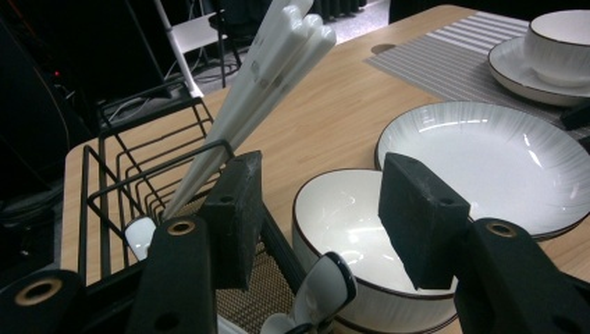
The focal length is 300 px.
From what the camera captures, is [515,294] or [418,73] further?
[418,73]

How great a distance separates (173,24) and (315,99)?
179.6cm

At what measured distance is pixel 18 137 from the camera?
47.78 inches

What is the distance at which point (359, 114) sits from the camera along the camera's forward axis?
416mm

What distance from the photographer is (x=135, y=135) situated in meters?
0.461

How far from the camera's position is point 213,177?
1.177ft

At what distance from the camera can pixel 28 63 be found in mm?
1088

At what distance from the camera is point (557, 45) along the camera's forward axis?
13.34 inches

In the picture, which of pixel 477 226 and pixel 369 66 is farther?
pixel 369 66

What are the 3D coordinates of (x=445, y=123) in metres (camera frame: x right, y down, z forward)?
(0.172, -0.051, 0.344)

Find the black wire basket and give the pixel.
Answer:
[131, 183]

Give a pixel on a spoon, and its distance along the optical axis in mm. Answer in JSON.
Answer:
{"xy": [323, 285], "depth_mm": 101}

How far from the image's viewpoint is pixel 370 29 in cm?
216.4

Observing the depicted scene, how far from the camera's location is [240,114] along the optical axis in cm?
14.9

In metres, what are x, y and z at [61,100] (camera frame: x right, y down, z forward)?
(-0.953, -0.273, 1.225)

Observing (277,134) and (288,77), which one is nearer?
(288,77)

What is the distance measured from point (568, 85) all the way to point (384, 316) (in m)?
0.406

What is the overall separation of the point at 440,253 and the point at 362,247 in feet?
0.512

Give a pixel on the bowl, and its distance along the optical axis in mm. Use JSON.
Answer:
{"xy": [348, 230], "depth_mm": 225}

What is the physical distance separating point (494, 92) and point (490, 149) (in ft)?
0.456
